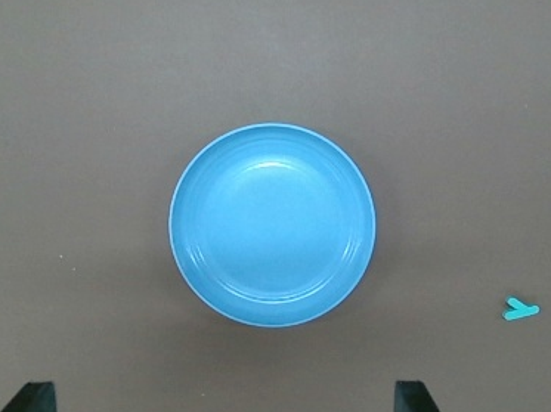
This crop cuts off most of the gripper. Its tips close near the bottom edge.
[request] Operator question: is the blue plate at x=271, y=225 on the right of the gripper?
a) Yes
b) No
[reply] a
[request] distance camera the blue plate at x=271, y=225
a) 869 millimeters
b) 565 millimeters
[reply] b
